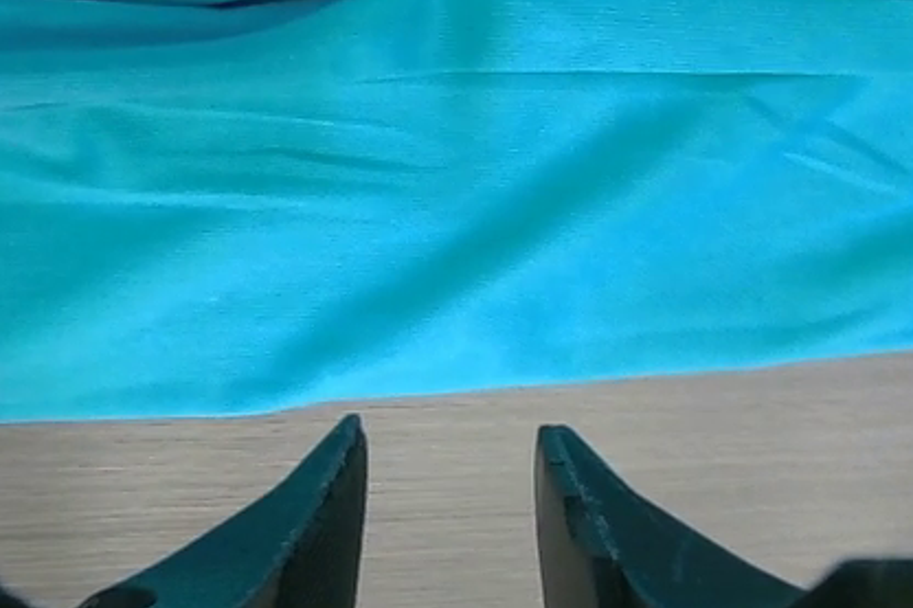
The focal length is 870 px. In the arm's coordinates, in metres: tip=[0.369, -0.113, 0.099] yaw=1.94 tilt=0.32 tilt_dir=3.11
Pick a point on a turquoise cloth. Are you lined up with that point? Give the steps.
Turquoise cloth: pixel (549, 91)
Spot straight below the gripper: (415, 217)
Error right in the image ≈ 0.032 m
Error up in the image ≈ 0.033 m
Image right, in the arm's axes = (cos(yaw), sin(yaw)) = (cos(1.94), sin(1.94)) = (-0.361, 0.933)
Image up, in the arm's axes = (-sin(yaw), cos(yaw)) = (-0.933, -0.361)
Move = error right × image right + error up × image up = 0.032 × (-0.361, 0.933) + 0.033 × (-0.933, -0.361) = (-0.042, 0.018) m
New position = tip + move = (0.369, -0.113) + (-0.042, 0.018) = (0.327, -0.095) m
Length of the move = √((-0.042)² + 0.018²) = 0.046 m
Lined up (within 0.02 m)? 0.046 ≥ 0.02, so no
